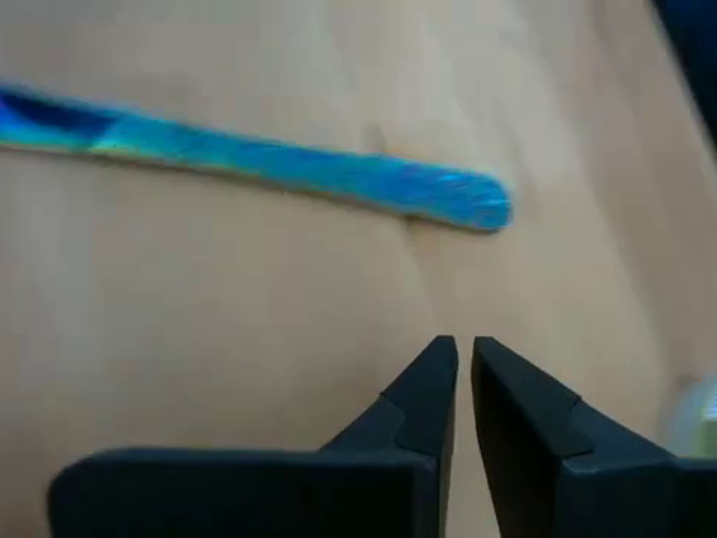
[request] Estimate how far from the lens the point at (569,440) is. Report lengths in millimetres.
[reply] I'd say 58 mm.
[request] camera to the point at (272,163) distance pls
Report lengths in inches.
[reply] Its depth is about 5.8 in.
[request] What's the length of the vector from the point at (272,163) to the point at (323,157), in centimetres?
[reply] I get 1.7 cm.
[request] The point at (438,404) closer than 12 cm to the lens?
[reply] Yep.
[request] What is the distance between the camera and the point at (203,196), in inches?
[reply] 5.5 in, roughly.
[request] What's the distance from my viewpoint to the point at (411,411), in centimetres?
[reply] 6.7 cm from the camera.
